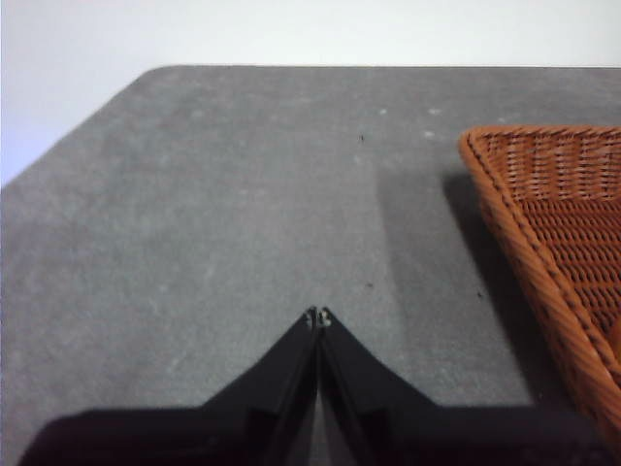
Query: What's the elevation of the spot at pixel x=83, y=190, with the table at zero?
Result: 0.0 centimetres.
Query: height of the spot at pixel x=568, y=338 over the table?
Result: 5.7 centimetres.
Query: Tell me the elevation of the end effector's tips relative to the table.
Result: 11.0 centimetres.
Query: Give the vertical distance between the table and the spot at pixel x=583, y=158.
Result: 4.0 centimetres.
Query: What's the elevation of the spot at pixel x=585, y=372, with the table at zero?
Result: 5.5 centimetres.
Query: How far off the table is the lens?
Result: 20.8 centimetres.
